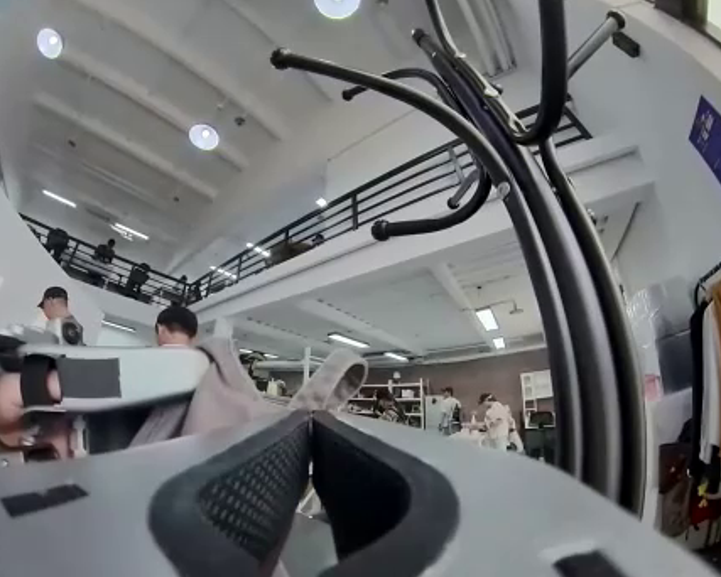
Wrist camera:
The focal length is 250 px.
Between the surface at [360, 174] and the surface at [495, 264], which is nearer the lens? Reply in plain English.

The nearer to the camera, of the surface at [495, 264] and the surface at [360, 174], is the surface at [495, 264].

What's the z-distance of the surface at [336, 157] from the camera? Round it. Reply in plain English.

The distance between the camera and the surface at [336, 157] comes out to 390 centimeters.

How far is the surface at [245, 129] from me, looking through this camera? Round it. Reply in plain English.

The distance between the lens and the surface at [245, 129] is 430 centimeters.

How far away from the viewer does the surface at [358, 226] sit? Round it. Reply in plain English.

The range from the camera to the surface at [358, 226] is 300 centimeters.

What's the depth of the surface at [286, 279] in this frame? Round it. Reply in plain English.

As far as I can tell, the surface at [286, 279] is 311 centimeters from the camera.

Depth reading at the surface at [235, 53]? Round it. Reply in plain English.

The surface at [235, 53] appears at a camera distance of 293 centimeters.

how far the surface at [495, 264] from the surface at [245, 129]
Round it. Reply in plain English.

A string stretched from the surface at [495, 264] to the surface at [245, 129] would measure 504 centimeters.

